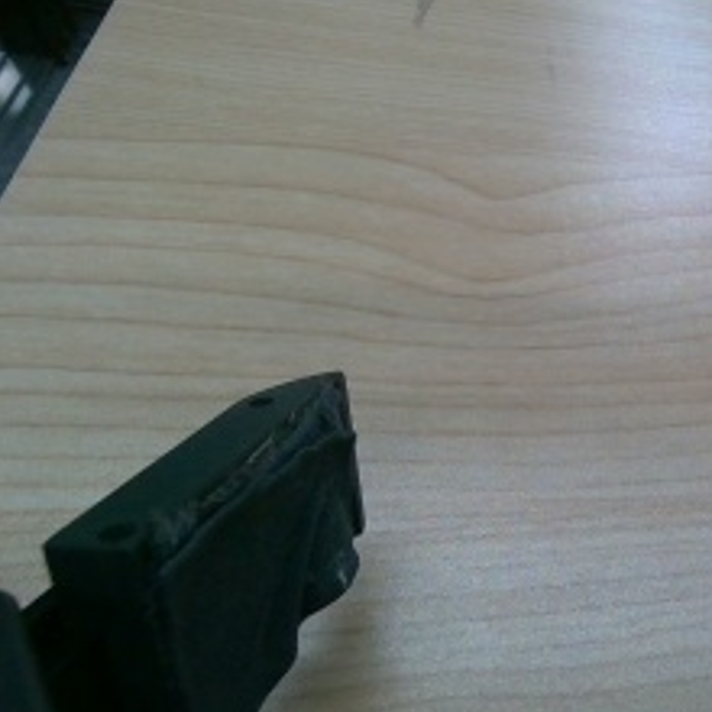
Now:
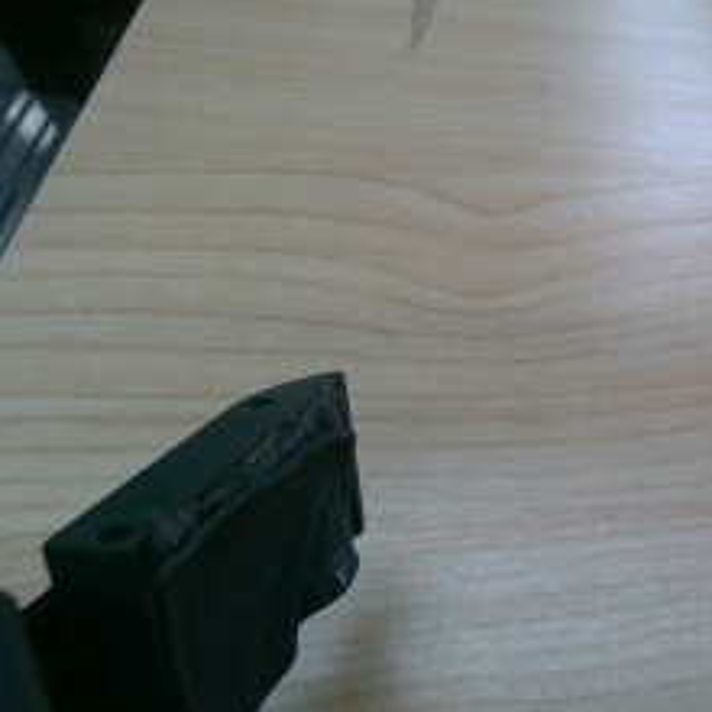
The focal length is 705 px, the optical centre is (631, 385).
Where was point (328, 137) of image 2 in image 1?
[331, 111]
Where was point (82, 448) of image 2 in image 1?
[72, 424]
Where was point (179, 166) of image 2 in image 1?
[176, 135]
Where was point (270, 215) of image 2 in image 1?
[270, 189]
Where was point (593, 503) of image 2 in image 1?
[601, 495]
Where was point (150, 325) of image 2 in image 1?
[144, 298]
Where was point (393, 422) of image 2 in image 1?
[396, 407]
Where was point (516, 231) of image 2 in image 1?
[523, 216]
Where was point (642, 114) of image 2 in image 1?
[652, 102]
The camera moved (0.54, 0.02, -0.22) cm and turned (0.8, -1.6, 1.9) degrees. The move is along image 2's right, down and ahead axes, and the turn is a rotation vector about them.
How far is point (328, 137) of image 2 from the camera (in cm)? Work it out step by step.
In image 1: (331, 111)
Lens distortion: small
Without the rotation = (331, 111) rotated by (-0.8, 1.6, -1.9) degrees = (347, 135)
Disparity in x = 347 - 328 = 19 px
Pixels from centre = 347 - 631 = -284 px
Depth = (focal length × move right - pixels from centre × move ahead) / disparity = (705 × 0.54 - (-284) × (-0.22)) / 19 = (380.7 - 62.48) / 19 = 318.22 / 19 = 16.7 cm
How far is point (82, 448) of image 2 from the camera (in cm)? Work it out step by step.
In image 1: (72, 424)
Lens distortion: small
Without the rotation = (72, 424) rotated by (-0.8, 1.6, -1.9) degrees = (105, 451)
Disparity in x = 105 - 82 = 23 px
Pixels from centre = 105 - 631 = -526 px
Depth = (focal length × move right - pixels from centre × move ahead) / disparity = (705 × 0.54 - (-526) × (-0.22)) / 23 = (380.7 - 115.72) / 23 = 264.98 / 23 = 11.5 cm
